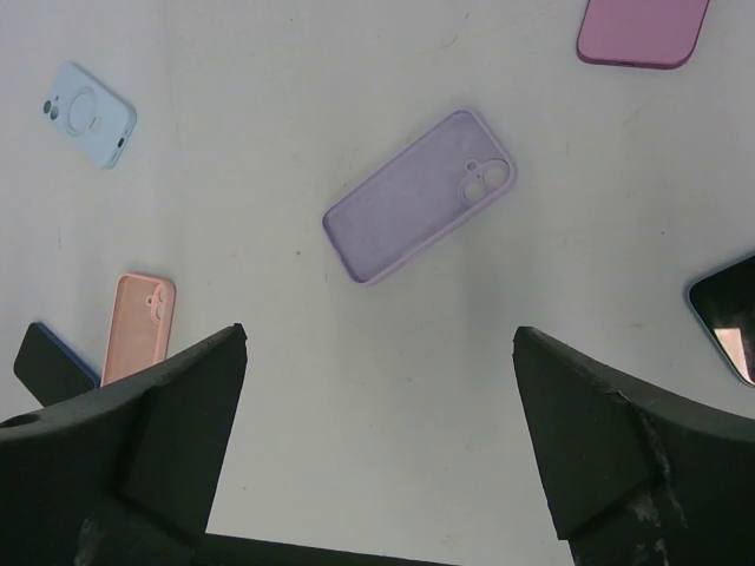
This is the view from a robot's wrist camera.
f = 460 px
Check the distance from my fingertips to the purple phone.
The gap is 29.7 cm.

